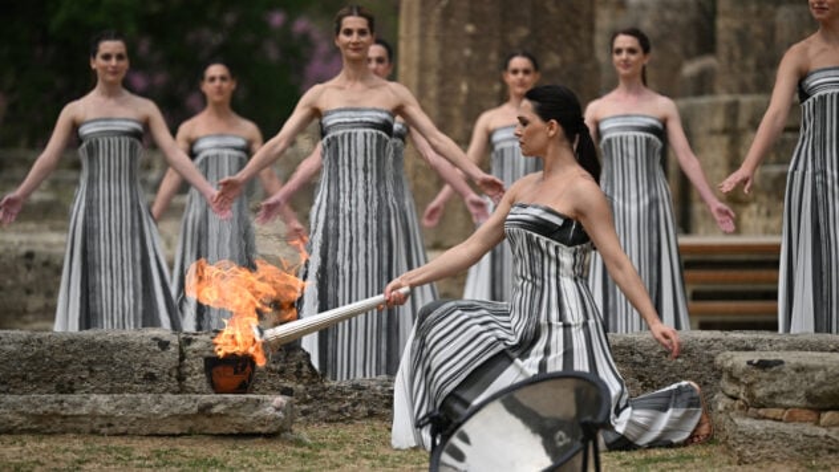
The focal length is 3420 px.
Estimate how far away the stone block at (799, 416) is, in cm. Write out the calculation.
Endpoints: (784, 414), (819, 416)
True size: about 14.2 cm
Apparent size = sqrt((819 - 784)^2 + (416 - 414)^2) = 35 px
Depth = focal length * true size / apparent size = 3420 * 14.2 / 35 = 1387.5 cm
